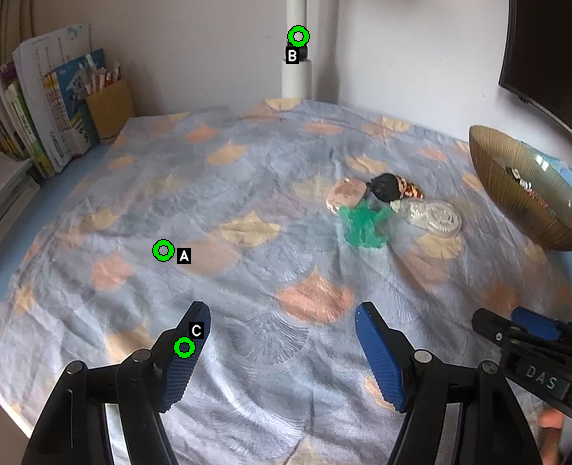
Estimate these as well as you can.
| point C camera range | 7.8 centimeters |
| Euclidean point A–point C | 15.4 centimeters |
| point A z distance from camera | 20.9 centimeters |
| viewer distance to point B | 27.7 centimeters |
